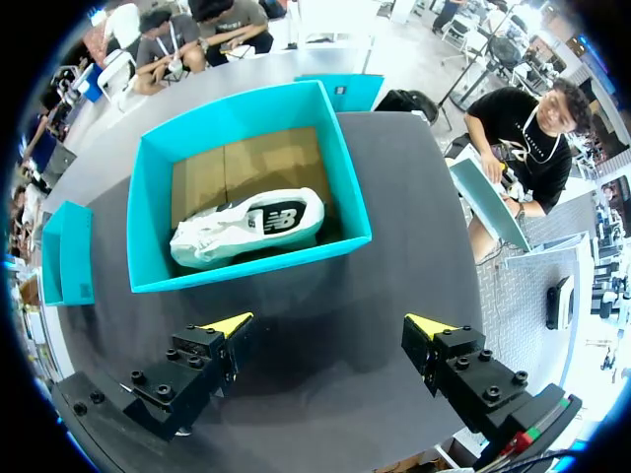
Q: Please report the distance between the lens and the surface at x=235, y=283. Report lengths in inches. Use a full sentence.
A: The range from the camera to the surface at x=235, y=283 is 14.2 inches.
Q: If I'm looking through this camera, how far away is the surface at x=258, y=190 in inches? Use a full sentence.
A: The range from the camera to the surface at x=258, y=190 is 15.2 inches.
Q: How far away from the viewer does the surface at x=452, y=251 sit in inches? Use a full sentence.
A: Relative to the camera, the surface at x=452, y=251 sits at a depth of 16.4 inches.
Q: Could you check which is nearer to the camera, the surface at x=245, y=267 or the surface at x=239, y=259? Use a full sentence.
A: Comparing how far the surface at x=245, y=267 and the surface at x=239, y=259 are from the camera, the nearer is the surface at x=245, y=267.
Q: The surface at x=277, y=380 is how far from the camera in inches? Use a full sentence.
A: In this image, the depth of the surface at x=277, y=380 is roughly 13.3 inches.
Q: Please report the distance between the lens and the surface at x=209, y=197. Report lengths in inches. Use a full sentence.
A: Along the camera's viewing axis, the surface at x=209, y=197 is 14.6 inches out.
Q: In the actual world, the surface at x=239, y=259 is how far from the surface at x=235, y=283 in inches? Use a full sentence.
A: From the surface at x=239, y=259 to the surface at x=235, y=283 it is 2.1 inches.
